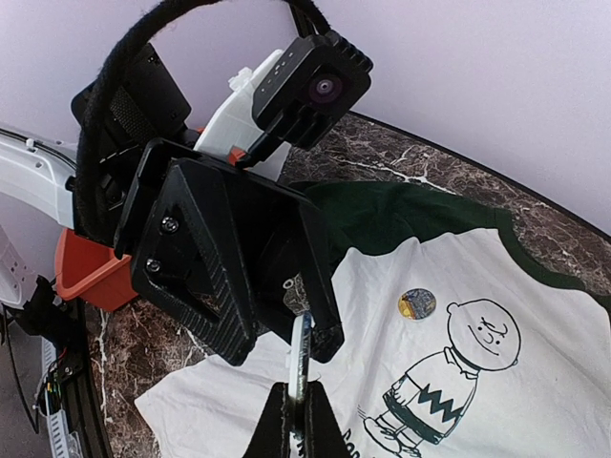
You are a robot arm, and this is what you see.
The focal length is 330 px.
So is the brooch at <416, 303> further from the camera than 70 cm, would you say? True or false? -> false
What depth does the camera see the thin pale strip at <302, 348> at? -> 8.7 cm
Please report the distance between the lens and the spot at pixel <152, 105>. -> 18.1 cm
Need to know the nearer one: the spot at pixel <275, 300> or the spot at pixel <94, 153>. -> the spot at pixel <94, 153>
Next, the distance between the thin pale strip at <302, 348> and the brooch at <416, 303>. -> 30.6 cm
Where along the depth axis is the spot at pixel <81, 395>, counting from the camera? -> 39.1 cm
